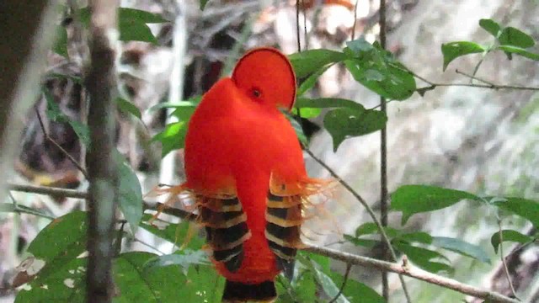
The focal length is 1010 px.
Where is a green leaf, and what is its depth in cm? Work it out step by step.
Location: (424, 199)
Endpoints: (391, 203), (478, 197)
Apparent size = sqrt((478 - 391)**2 + (203 - 197)**2) = 87 px
True size ~ 8.2 cm
Depth = focal length * true size / apparent size = 1010 * 8.2 / 87 = 95.2 cm
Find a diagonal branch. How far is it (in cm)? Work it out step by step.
Location: (59, 146)
Endpoints: (35, 108), (87, 178)
Apparent size = sqrt((87 - 35)**2 + (178 - 108)**2) = 87 px
True size ~ 8.3 cm
Depth = focal length * true size / apparent size = 1010 * 8.3 / 87 = 96.4 cm
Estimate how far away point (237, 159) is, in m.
0.712
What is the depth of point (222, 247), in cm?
72.0
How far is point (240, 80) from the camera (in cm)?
73.2
